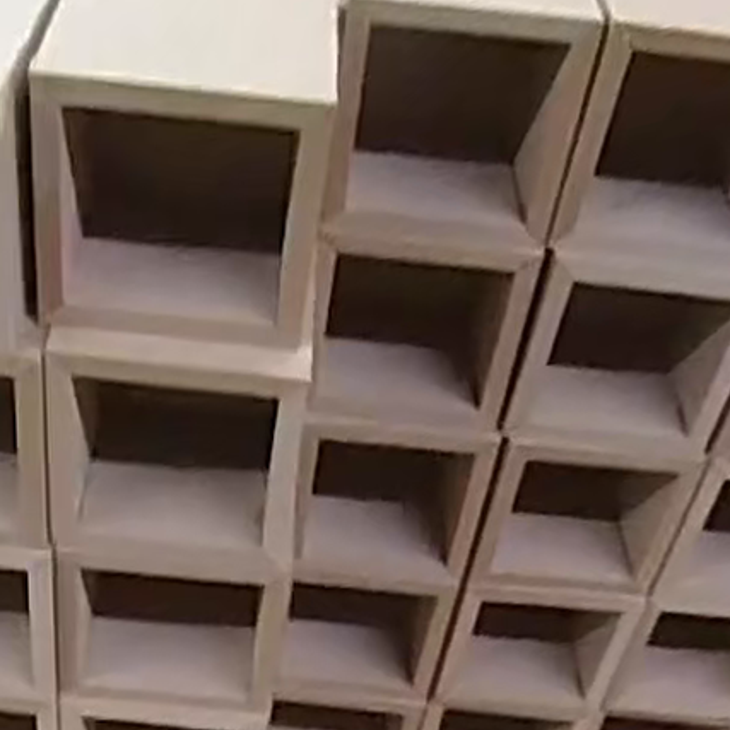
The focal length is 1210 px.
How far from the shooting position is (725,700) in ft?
1.484

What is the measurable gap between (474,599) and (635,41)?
186mm

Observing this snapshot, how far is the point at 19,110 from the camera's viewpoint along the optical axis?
0.815 ft

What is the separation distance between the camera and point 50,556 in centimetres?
30.6

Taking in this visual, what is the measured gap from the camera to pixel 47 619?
1.053 feet

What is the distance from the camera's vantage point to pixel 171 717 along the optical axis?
0.345 metres

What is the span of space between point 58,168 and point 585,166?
138mm

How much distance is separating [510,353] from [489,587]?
92 mm

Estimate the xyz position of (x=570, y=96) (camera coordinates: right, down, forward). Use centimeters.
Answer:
(5.0, -6.5, 31.6)

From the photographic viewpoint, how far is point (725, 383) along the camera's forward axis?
0.361m

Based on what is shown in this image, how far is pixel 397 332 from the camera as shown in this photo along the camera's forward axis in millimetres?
386

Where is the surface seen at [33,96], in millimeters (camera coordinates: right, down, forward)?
(-67, -54, 246)

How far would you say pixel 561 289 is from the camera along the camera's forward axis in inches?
13.46

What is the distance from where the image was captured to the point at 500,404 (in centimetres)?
36.4

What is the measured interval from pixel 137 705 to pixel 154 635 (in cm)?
2.6

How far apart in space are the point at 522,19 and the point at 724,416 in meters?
0.134

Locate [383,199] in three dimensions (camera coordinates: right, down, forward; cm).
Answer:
(0.5, -4.4, 33.6)
